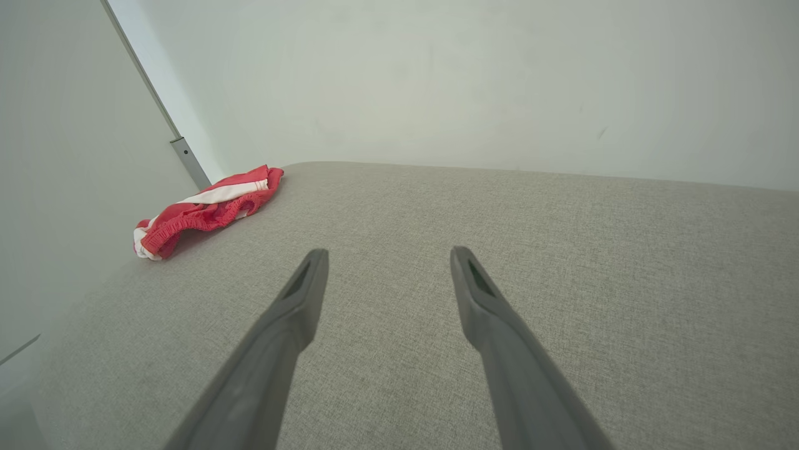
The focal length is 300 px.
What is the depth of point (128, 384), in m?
0.241
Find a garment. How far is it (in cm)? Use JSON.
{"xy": [206, 209], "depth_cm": 39.9}
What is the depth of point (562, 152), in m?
0.488
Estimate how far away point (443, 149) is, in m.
0.593
